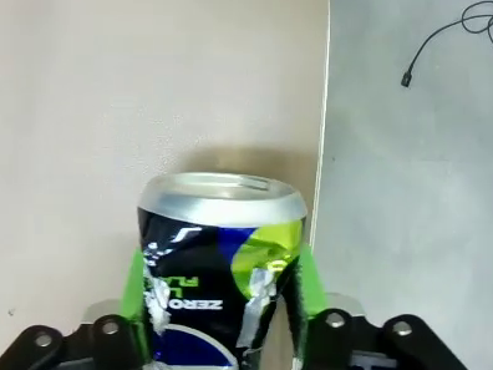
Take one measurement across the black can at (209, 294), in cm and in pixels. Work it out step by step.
Real size: about 3.6 cm
Opposite edges: (145, 294), (278, 294)
Size in pixels = 278 - 145 = 133 px
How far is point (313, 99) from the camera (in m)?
0.156
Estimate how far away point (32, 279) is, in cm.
18.2
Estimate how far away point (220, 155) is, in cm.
16.3
